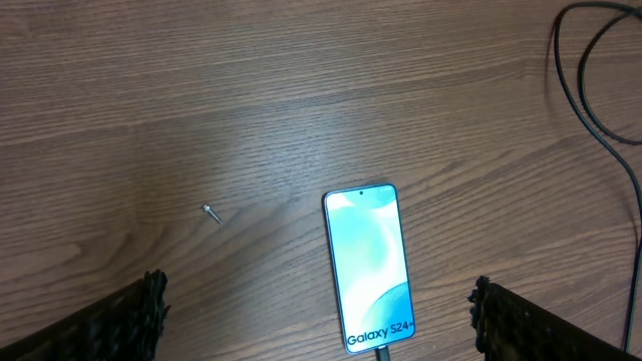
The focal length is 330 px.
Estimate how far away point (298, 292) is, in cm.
30.8
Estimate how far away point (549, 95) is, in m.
0.389
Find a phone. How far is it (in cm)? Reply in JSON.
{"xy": [362, 209], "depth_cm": 31.6}
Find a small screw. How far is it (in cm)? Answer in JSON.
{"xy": [206, 207], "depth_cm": 29.0}
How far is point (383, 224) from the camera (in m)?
0.320
